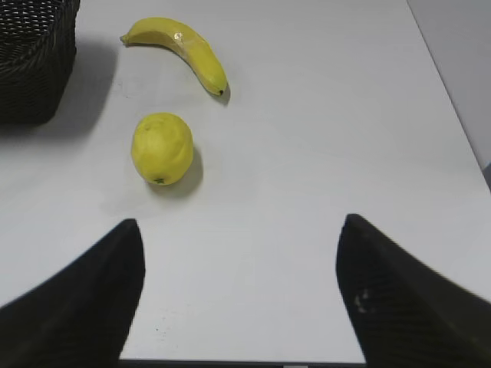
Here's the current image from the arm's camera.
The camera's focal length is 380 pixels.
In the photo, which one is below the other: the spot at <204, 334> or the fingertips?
The spot at <204, 334>
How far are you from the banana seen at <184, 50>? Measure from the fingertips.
42.5 cm
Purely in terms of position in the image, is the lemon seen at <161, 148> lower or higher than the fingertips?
Higher
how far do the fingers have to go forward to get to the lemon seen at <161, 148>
23.9 cm
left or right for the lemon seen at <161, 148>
Left
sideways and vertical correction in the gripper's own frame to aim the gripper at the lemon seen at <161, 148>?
Left: 7.4 cm, down: 5.7 cm
